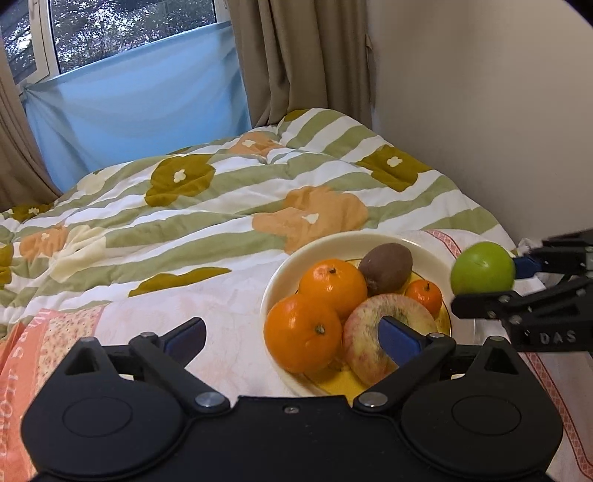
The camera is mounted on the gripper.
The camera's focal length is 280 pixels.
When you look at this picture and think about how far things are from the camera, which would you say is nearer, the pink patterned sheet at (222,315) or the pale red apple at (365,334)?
the pale red apple
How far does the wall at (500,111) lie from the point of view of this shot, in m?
about 0.581 meters
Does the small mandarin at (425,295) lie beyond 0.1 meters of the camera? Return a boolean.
true
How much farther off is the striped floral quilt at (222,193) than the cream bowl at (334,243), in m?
about 0.447 meters
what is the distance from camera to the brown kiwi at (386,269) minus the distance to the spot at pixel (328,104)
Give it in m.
about -0.941 meters
